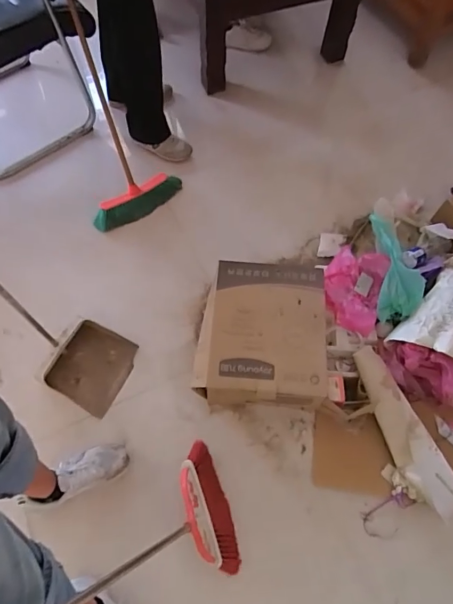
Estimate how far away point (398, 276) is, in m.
1.310
